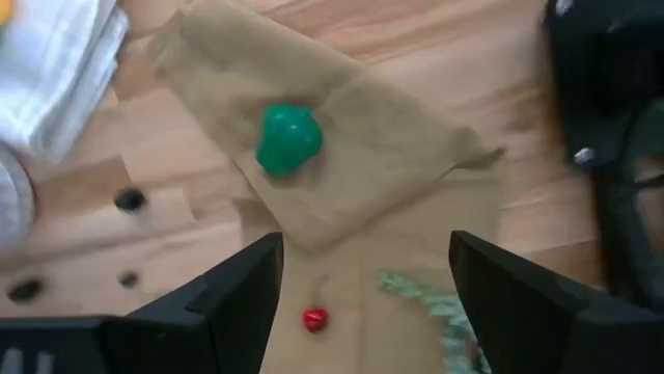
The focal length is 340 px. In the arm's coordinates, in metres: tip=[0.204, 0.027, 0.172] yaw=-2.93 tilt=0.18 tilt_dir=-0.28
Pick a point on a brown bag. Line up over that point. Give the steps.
Brown bag: pixel (397, 186)
Going straight down, the gripper lands at: (386, 153)
Offset right in the image ≈ 0.011 m
Offset up in the image ≈ -0.026 m
Image right, in the arm's axes = (cos(yaw), sin(yaw)) = (cos(-2.93), sin(-2.93)) = (-0.978, -0.210)
Image up, in the arm's axes = (-sin(yaw), cos(yaw)) = (0.210, -0.978)
Move = offset right × image right + offset up × image up = 0.011 × (-0.978, -0.210) + (-0.026) × (0.210, -0.978) = (-0.016, 0.023) m
Goal = tip + move = (0.204, 0.027) + (-0.016, 0.023) = (0.188, 0.050) m
Distance to move = √((-0.016)² + 0.023²) = 0.028 m
Already lined up (within 0.02 m)? 0.028 ≥ 0.02, so no
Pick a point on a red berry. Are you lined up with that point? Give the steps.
Red berry: pixel (314, 318)
Going straight down, the gripper lands at: (386, 153)
Offset right in the image ≈ -0.059 m
Offset up in the image ≈ -0.156 m
Image right, in the arm's axes = (cos(yaw), sin(yaw)) = (cos(-2.93), sin(-2.93)) = (-0.978, -0.210)
Image up, in the arm's axes = (-sin(yaw), cos(yaw)) = (0.210, -0.978)
Move = offset right × image right + offset up × image up = -0.059 × (-0.978, -0.210) + (-0.156) × (0.210, -0.978) = (0.025, 0.165) m
Goal = tip + move = (0.204, 0.027) + (0.025, 0.165) = (0.229, 0.192) m
Distance to move = √(0.025² + 0.165²) = 0.167 m
Lined up (within 0.02 m)? 0.167 ≥ 0.02, so no
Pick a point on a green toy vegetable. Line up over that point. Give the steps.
Green toy vegetable: pixel (292, 141)
Going straight down, the gripper lands at: (386, 153)
Offset right in the image ≈ -0.068 m
Offset up in the image ≈ 0.013 m
Image right, in the arm's axes = (cos(yaw), sin(yaw)) = (cos(-2.93), sin(-2.93)) = (-0.978, -0.210)
Image up, in the arm's axes = (-sin(yaw), cos(yaw)) = (0.210, -0.978)
Move = offset right × image right + offset up × image up = -0.068 × (-0.978, -0.210) + 0.013 × (0.210, -0.978) = (0.069, 0.002) m
Goal = tip + move = (0.204, 0.027) + (0.069, 0.002) = (0.273, 0.029) m
Distance to move = √(0.069² + 0.002²) = 0.069 m
Already lined up (within 0.02 m)? 0.069 ≥ 0.02, so no
